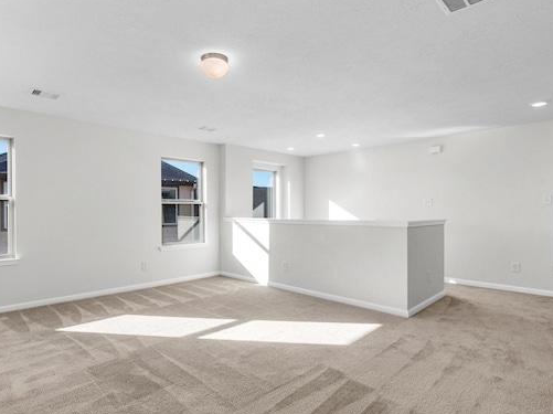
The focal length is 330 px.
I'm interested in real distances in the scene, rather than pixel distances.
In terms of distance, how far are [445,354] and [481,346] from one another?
436mm

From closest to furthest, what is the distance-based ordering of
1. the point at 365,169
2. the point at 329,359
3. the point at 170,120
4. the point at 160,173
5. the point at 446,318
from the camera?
the point at 329,359 → the point at 446,318 → the point at 170,120 → the point at 160,173 → the point at 365,169

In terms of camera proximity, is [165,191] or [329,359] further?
[165,191]

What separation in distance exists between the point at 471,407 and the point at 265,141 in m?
4.64

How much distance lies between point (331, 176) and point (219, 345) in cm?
486

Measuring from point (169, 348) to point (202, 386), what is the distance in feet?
2.42

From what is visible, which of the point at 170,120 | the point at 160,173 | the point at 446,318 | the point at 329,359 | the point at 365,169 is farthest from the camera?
the point at 365,169

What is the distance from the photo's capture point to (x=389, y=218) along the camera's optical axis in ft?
20.2

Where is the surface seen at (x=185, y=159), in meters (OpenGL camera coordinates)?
(-1.54, 0.80, -5.56)

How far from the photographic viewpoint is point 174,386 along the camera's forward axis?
219 cm

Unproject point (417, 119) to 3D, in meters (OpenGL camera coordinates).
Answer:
(1.85, 1.15, -4.55)

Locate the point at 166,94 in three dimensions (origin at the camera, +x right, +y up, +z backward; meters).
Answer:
(-1.15, 1.16, -3.41)

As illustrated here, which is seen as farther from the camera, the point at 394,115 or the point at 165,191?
the point at 165,191

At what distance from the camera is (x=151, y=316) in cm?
364

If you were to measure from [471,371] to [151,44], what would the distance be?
10.8 ft

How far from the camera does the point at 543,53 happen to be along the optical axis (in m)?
2.70

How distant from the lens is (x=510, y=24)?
2.27 meters

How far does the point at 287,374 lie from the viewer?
2.39m

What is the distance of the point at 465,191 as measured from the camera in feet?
17.6

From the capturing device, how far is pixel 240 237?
18.7 feet

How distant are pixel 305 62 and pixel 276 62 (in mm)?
234

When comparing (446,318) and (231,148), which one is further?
(231,148)

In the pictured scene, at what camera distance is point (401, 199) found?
6.05m
